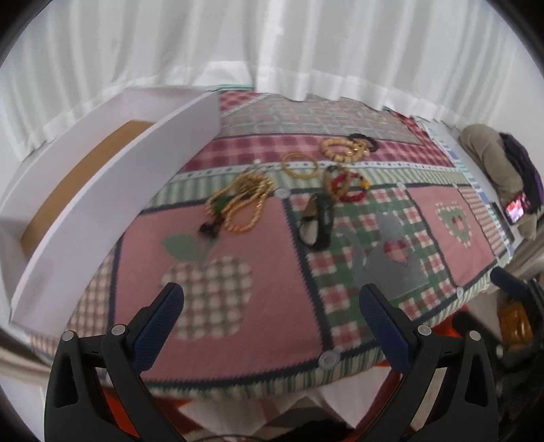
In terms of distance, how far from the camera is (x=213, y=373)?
0.166m

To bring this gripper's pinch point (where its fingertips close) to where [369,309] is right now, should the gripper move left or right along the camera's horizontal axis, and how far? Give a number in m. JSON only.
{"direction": "right", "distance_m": 0.051}

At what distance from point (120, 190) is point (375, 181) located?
1.365ft

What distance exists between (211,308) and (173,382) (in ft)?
0.323

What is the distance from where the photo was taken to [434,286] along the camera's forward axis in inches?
9.24

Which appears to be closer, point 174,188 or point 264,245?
point 264,245

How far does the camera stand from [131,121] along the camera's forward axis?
16.88 inches

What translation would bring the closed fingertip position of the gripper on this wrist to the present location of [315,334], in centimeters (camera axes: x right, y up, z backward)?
(4.7, -8.1, -6.7)

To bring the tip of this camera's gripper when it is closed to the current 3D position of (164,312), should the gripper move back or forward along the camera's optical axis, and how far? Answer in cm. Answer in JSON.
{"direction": "back", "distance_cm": 5.0}

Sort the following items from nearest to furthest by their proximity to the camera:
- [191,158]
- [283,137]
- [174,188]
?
[174,188], [191,158], [283,137]

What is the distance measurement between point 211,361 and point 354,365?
155 mm

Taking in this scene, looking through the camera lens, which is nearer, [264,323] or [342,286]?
[264,323]

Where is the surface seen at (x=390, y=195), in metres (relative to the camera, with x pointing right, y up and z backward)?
(0.219, 0.053, -0.334)

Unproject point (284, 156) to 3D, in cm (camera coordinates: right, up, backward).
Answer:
(2.5, 12.1, -36.0)

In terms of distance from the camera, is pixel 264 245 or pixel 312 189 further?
pixel 312 189

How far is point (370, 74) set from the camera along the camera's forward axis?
1.654 feet

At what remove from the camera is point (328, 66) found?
48.4 cm

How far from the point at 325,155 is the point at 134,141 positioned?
0.328 metres

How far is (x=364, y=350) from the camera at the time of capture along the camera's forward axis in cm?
18.7

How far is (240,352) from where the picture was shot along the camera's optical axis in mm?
182

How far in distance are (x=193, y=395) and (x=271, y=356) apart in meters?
0.095

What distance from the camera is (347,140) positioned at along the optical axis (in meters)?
0.412

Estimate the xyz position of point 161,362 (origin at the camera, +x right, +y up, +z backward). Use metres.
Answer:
(-0.115, -0.145, -0.164)

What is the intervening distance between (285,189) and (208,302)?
0.198m

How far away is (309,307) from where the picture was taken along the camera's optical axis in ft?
0.706

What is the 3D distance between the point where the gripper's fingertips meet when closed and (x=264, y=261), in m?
0.118

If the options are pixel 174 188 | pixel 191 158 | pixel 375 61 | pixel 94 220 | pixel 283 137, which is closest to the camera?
pixel 94 220
